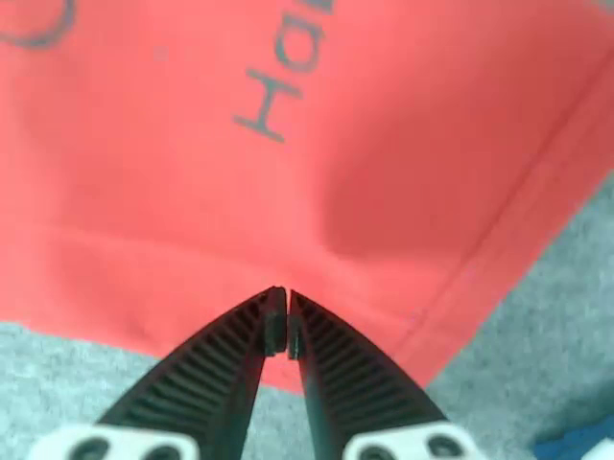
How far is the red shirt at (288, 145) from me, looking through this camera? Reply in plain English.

0.143 metres.

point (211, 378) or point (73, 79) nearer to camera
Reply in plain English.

The closer one is point (211, 378).

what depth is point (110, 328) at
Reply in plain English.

Around 0.182 metres.

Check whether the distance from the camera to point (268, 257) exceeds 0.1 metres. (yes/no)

yes

